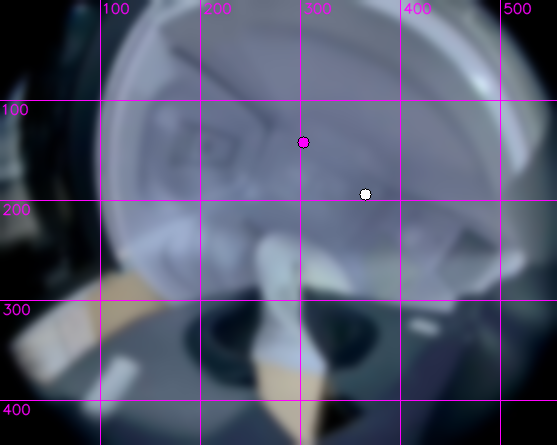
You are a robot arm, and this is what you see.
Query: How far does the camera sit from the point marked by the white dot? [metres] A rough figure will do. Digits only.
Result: 0.25
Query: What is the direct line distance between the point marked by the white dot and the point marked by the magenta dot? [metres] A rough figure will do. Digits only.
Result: 0.17
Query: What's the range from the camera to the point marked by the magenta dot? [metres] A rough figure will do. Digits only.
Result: 0.25
